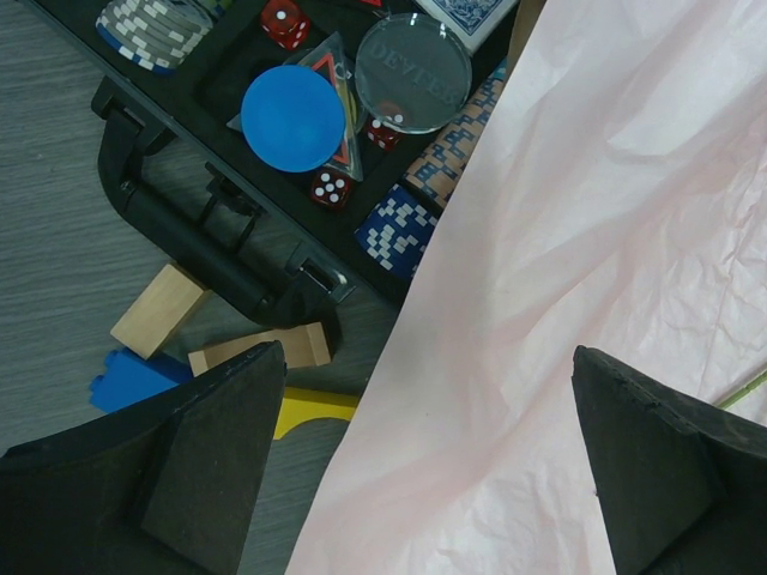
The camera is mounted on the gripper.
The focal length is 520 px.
Operator: If the gripper closed right now aiming at the wooden block at (173, 296), on which side of the gripper, from the camera's view, would the wooden block at (173, 296) be left behind, right or left?
Robot: left
Operator: One statement says the black case at (155, 108) is right of the image centre; another says it is left. Which should be accepted, the second or the first?
Robot: the second
